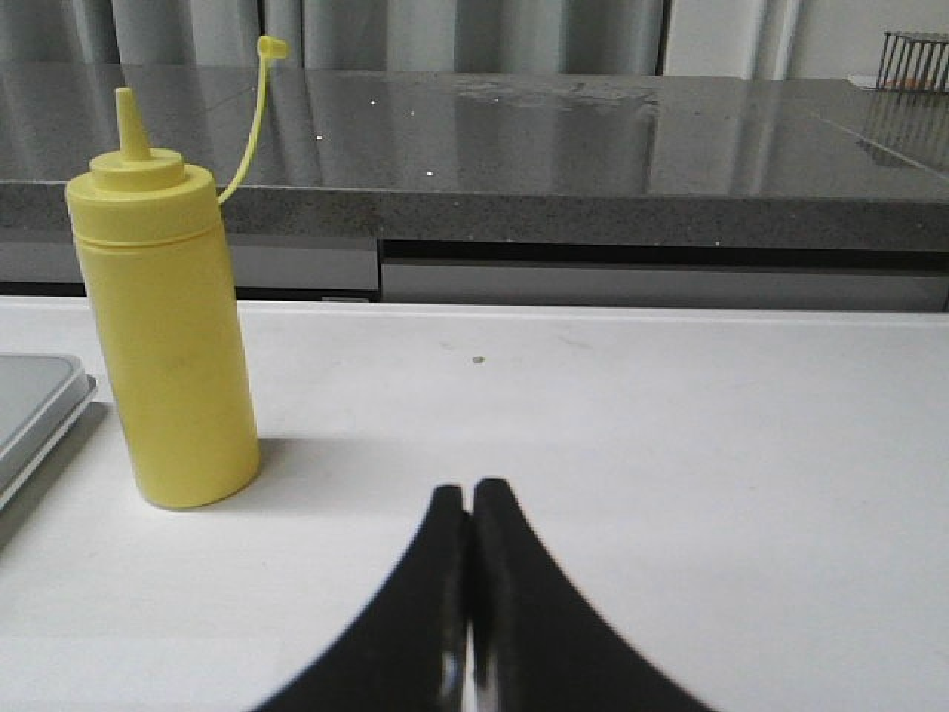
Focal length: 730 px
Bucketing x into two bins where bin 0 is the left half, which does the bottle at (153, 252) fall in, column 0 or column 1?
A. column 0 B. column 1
A. column 0
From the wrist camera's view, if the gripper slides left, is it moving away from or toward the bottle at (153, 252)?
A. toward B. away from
A. toward
